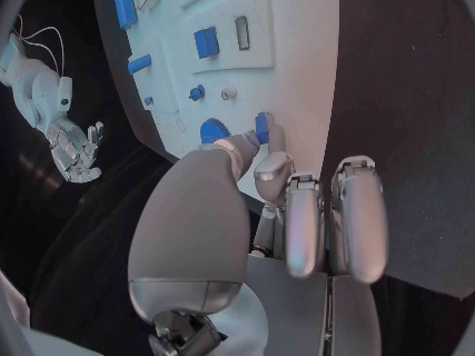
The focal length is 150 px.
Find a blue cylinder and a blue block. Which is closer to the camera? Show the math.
Blue cylinder: at (141, 62), depth ≈ 18.6 cm
Blue block: at (206, 39), depth ≈ 12.2 cm
Compare the depths: 12.2 < 18.6
Answer: blue block
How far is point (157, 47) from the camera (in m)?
0.181
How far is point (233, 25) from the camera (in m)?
0.115
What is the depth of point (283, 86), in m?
0.131
